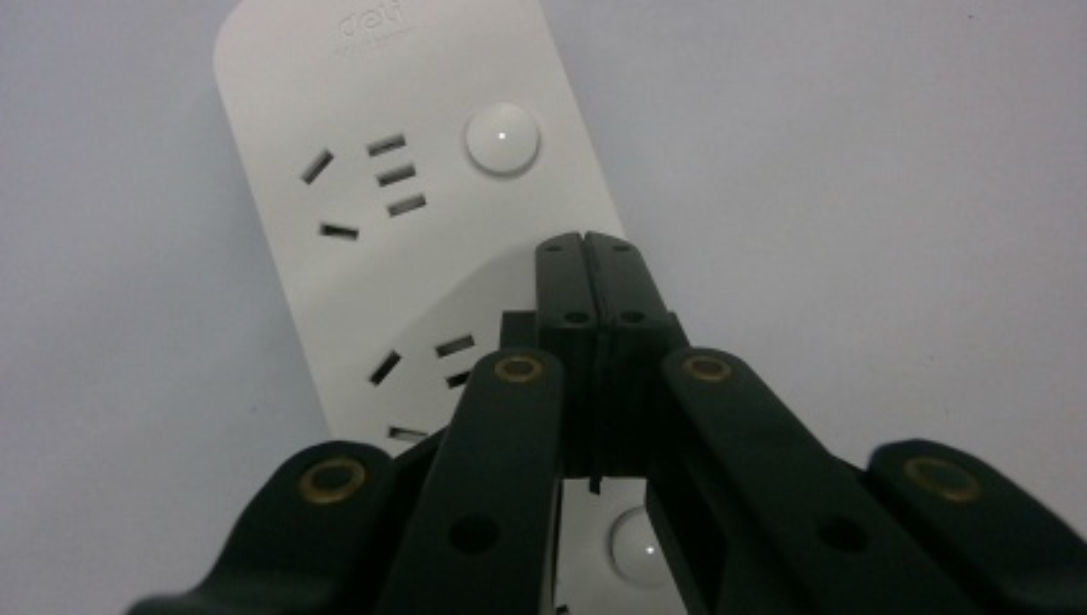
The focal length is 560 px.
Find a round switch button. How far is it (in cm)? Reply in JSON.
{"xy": [503, 134], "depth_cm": 11.1}
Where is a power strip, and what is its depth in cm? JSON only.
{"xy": [408, 126], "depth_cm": 11.3}
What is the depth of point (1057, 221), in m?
0.143
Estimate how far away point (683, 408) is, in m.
0.070
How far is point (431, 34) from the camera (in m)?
0.114
